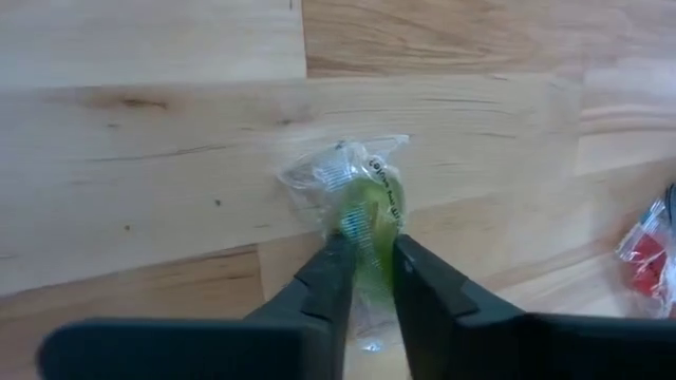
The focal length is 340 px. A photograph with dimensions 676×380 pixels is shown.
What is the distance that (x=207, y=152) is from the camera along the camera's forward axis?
0.064 m

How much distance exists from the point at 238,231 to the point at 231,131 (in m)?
0.021

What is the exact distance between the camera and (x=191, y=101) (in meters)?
0.062

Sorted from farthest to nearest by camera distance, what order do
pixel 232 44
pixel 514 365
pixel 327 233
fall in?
pixel 327 233 > pixel 232 44 > pixel 514 365

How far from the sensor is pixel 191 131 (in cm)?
6.2

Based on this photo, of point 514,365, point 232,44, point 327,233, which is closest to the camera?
point 514,365

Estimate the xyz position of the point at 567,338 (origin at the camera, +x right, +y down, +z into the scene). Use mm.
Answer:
(24, 15, 35)

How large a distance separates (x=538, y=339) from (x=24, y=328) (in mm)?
84

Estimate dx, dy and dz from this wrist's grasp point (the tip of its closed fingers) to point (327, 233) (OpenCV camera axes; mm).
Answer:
(-13, -8, -21)

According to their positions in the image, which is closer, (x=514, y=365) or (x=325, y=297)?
(x=514, y=365)

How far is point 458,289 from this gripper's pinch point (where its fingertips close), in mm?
43

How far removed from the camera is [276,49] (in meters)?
0.068

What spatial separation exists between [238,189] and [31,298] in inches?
1.62

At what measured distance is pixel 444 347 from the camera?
6.3 centimetres

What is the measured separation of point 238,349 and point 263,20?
0.057 m

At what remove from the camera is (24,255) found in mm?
57

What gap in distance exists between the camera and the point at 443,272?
3.02 inches

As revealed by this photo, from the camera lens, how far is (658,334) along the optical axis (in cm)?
3.5

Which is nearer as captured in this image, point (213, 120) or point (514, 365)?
point (514, 365)

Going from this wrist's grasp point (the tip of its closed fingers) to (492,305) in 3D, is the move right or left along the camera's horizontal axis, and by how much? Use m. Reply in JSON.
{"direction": "right", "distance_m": 0.018}

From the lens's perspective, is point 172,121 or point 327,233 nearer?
point 172,121

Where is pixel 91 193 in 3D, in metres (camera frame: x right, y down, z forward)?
(-0.043, 0.000, 0.058)

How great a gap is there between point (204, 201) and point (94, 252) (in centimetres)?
2.0

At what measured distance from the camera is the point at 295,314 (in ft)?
0.197

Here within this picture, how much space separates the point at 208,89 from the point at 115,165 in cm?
2.1

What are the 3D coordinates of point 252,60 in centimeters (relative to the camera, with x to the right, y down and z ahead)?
(-1.7, -2.6, 6.6)
